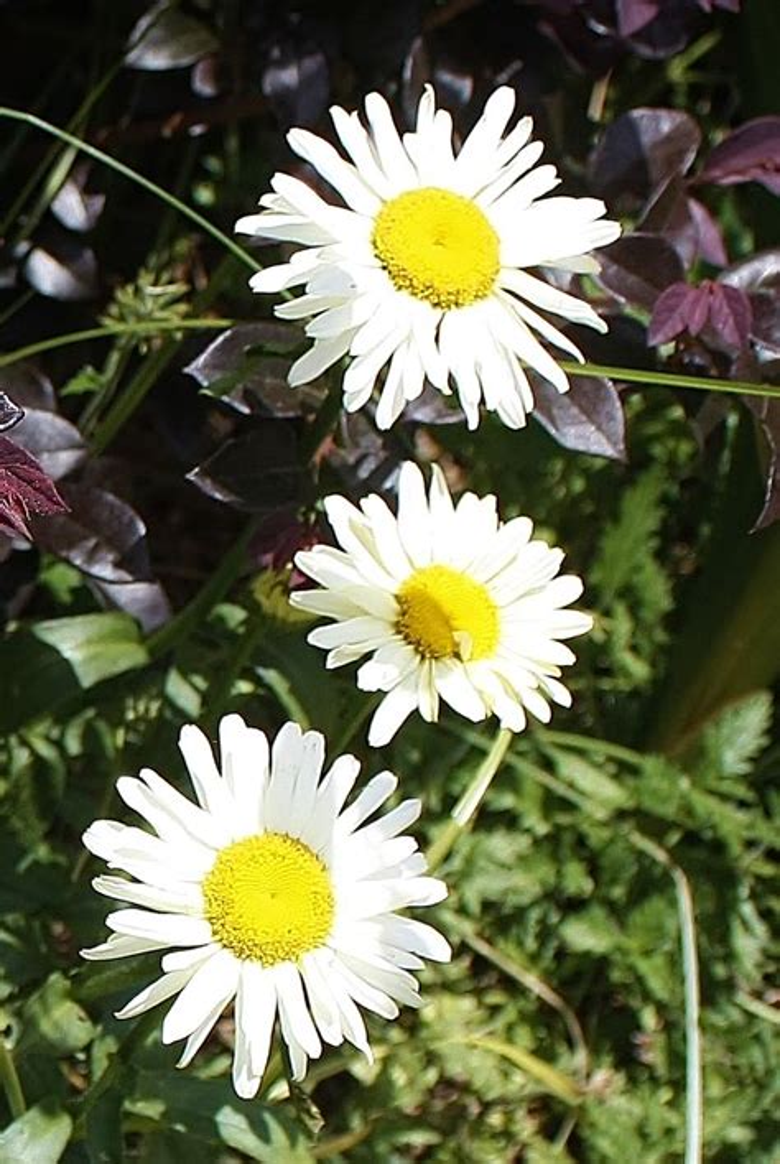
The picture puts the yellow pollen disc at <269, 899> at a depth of 17.1 inches.
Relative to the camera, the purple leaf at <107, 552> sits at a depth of 20.5 inches.
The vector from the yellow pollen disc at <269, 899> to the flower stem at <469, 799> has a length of 2.5 inches.
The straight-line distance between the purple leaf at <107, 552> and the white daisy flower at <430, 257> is 3.9 inches.
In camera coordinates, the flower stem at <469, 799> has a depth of 19.2 inches.
